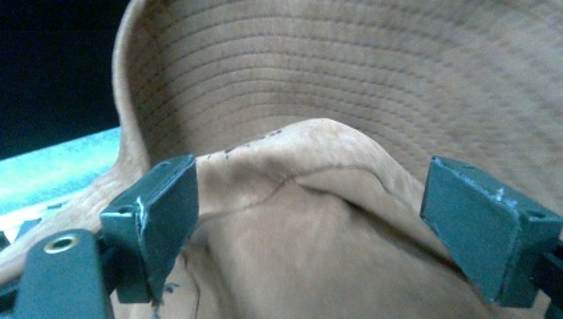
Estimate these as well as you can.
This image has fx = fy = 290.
Q: Which is closest to the camera between pixel (514, 263) and pixel (437, 225)?
A: Pixel (514, 263)
Q: Depth to pixel (446, 180), please. Measure in inches. No need to be exact.
A: Around 3 in
Q: How far does pixel (482, 259) lie from the point of view of this shot, in inches? No need to be exact.
A: Around 3 in
Q: What's the range from the camera to pixel (434, 165), in inches? No need to be exact.
A: Around 3 in
Q: Measure pixel (523, 215) to pixel (434, 165), straight line. Measure in inches. No need to be exact.
A: Around 1 in
